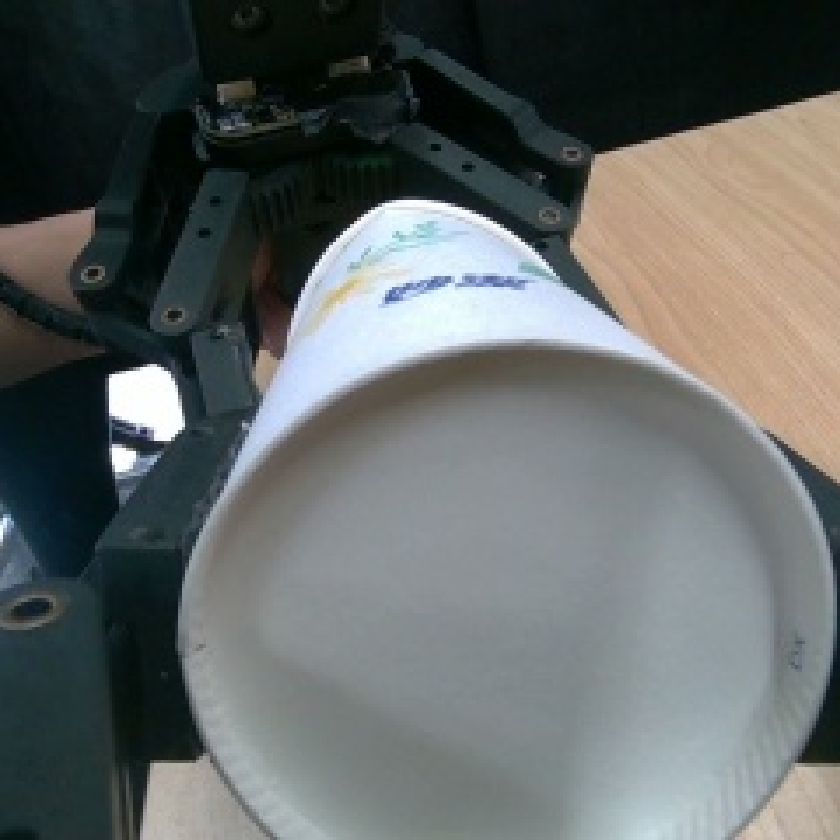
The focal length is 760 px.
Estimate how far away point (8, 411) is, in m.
0.45
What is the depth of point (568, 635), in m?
0.07
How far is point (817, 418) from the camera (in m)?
0.29
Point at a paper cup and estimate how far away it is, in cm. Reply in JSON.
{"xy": [509, 589], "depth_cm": 6.9}
